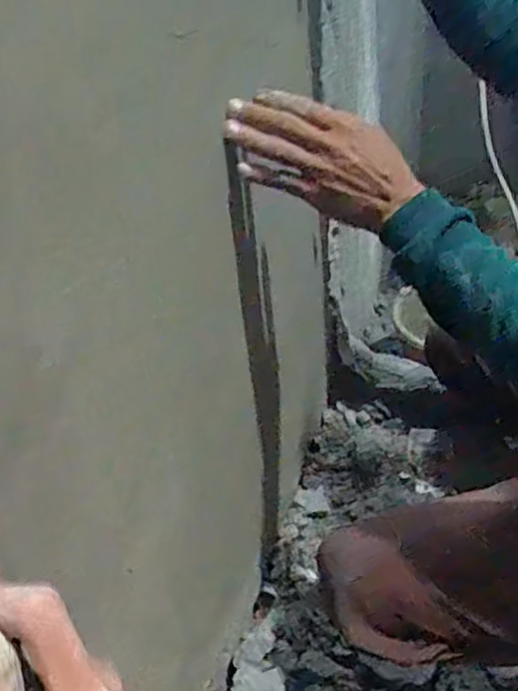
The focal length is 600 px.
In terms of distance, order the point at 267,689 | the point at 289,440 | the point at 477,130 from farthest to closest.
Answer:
the point at 477,130
the point at 289,440
the point at 267,689

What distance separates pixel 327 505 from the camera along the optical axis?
0.925 metres

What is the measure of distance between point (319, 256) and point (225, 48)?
407 millimetres

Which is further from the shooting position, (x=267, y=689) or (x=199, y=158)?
(x=267, y=689)

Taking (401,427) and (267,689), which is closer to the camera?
(267,689)

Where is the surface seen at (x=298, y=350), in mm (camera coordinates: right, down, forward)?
(63, 9, 953)

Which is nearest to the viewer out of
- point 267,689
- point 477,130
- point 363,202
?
point 363,202

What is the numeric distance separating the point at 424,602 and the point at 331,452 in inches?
17.17

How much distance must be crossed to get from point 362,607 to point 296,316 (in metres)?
0.450

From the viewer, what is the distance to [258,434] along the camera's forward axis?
28.56 inches

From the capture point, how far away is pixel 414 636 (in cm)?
57.6

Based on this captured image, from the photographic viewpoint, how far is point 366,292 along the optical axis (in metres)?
1.452

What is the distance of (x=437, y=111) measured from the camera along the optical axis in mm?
1289

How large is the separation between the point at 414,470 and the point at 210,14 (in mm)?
744

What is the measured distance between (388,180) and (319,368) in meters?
0.524

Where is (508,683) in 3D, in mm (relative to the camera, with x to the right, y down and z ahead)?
(287, 388, 680)

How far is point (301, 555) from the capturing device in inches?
34.05

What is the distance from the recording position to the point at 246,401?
675mm

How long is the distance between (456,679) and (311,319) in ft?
1.727

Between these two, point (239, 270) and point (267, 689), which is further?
point (267, 689)

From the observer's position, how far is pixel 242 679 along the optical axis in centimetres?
67.8

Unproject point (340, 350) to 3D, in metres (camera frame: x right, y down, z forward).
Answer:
(0.145, 0.010, 1.068)

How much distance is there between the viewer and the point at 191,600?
0.636 meters
